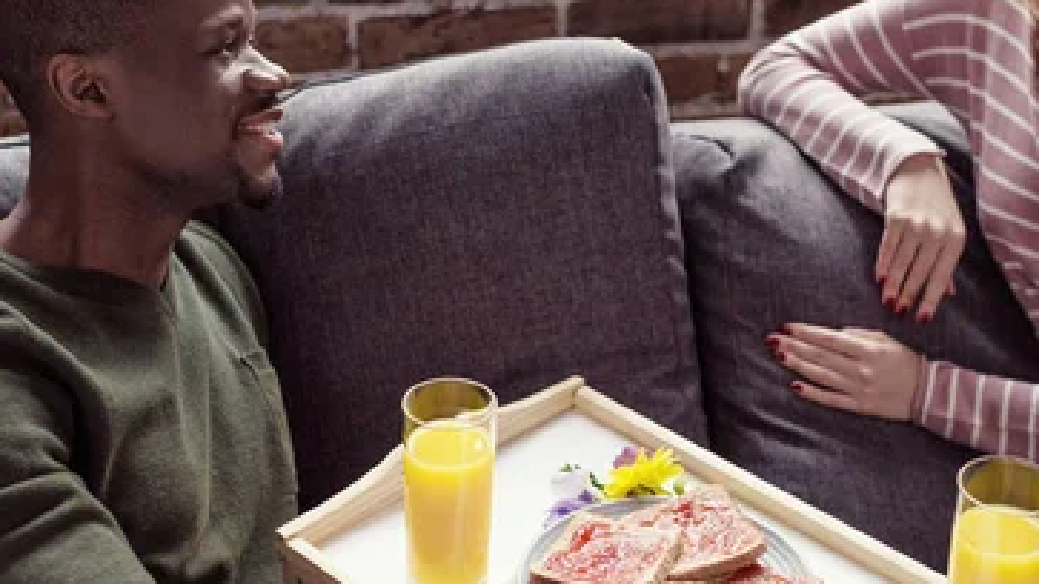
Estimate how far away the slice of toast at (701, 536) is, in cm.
132.5
